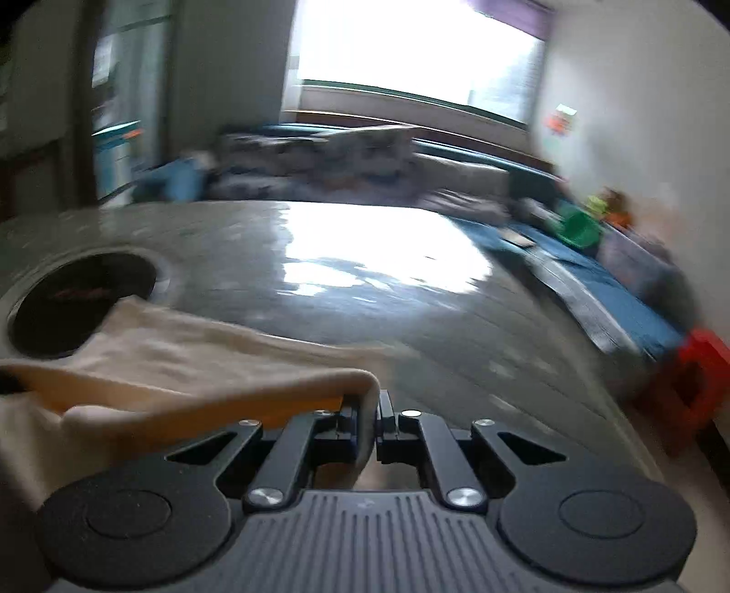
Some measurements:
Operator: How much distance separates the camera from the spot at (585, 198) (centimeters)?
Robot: 191.7
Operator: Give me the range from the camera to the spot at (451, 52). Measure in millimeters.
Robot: 2079
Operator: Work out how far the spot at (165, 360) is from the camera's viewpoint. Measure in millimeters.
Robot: 237
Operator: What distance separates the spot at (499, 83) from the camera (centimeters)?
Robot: 224.9
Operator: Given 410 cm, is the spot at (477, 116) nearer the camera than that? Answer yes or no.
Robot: Yes.
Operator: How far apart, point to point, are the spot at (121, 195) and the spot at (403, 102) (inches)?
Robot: 106.1
